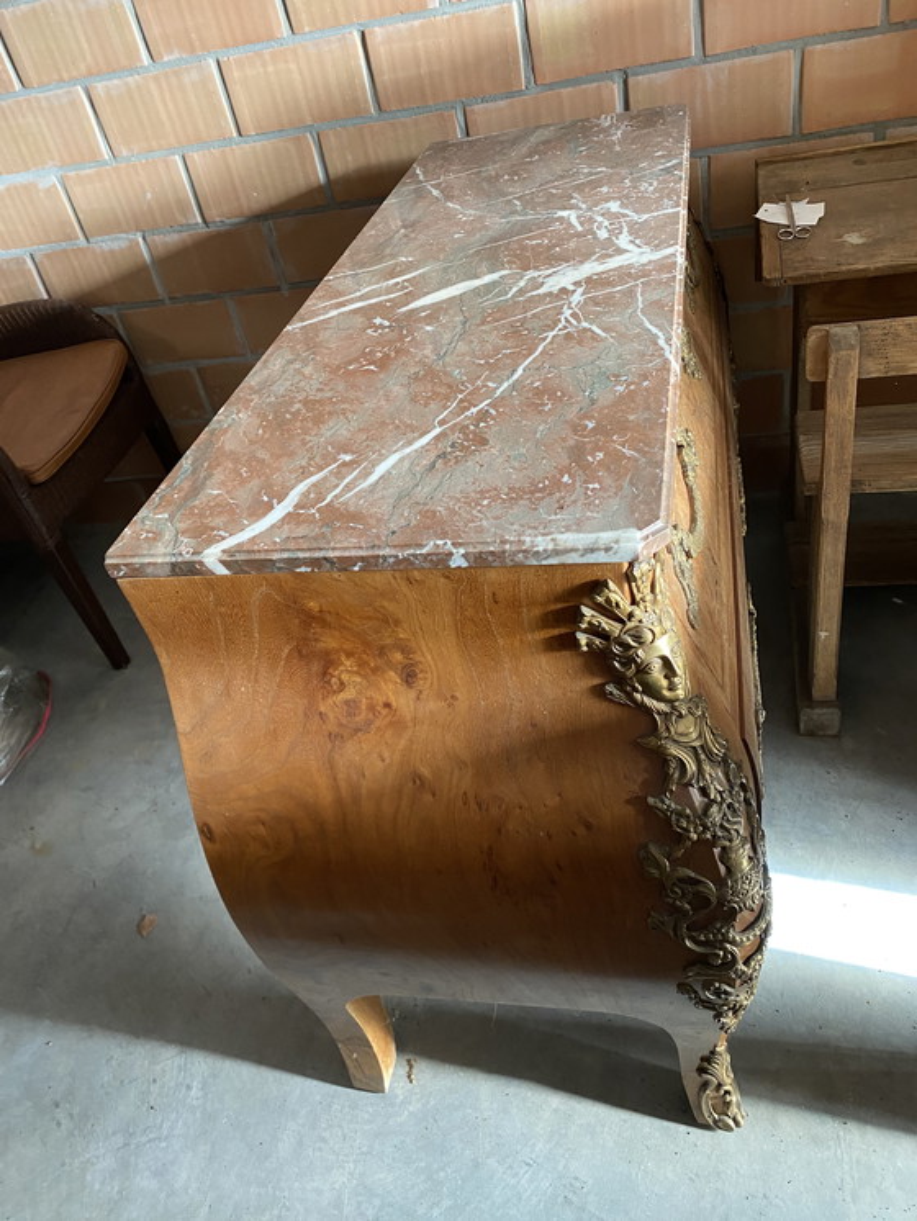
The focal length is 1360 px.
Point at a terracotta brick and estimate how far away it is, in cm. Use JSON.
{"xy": [726, 97], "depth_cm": 245.8}
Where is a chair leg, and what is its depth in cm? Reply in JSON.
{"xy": [831, 519], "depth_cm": 210.6}
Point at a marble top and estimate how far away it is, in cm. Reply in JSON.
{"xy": [462, 377], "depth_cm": 165.7}
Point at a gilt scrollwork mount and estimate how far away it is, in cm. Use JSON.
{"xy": [690, 819], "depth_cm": 145.2}
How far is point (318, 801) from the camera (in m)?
1.577
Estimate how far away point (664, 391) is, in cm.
153.6
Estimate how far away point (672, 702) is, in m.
1.417
